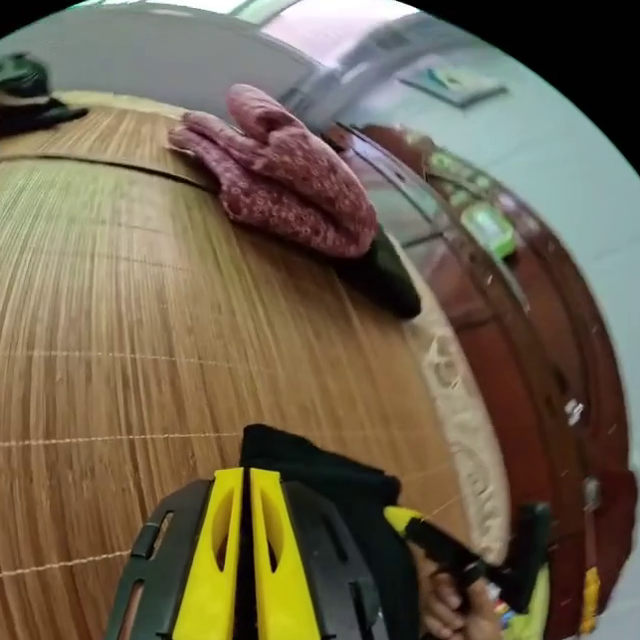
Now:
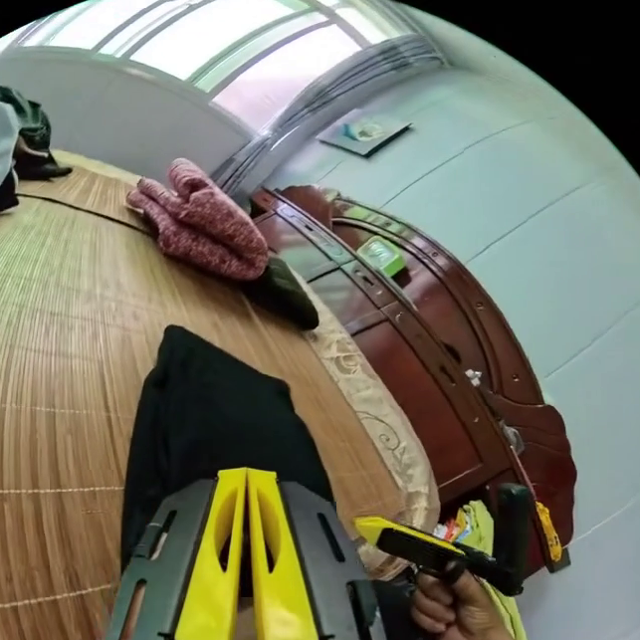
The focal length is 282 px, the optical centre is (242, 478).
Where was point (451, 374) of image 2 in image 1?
[554, 407]
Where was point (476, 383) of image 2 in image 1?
[574, 422]
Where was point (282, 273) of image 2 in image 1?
[383, 245]
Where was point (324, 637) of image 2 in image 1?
on the gripper
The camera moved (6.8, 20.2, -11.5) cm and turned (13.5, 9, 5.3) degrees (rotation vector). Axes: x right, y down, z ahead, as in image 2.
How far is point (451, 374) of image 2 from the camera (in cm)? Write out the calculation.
Match in image 1: (554, 407)
Lens distortion: too large to triangulate
Estimated depth ≈ 73.9 cm
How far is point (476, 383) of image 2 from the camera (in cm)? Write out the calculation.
Match in image 1: (574, 422)
Lens distortion: too large to triangulate
Estimated depth ≈ 75.1 cm
